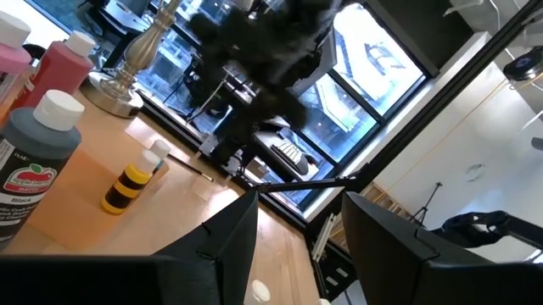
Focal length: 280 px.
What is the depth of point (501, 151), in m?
3.143
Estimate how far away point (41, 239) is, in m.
0.290
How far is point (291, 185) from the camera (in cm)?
81.8
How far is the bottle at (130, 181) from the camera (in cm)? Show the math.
Actual span: about 10.6 cm
Endpoints: (108, 211), (153, 153)
Span in the image = sqrt((153 - 108)^2 + (211 - 153)^2) = 73 px
Depth = focal length * actual span / span in the image = 280 * 10.6 / 73 = 40.7 cm
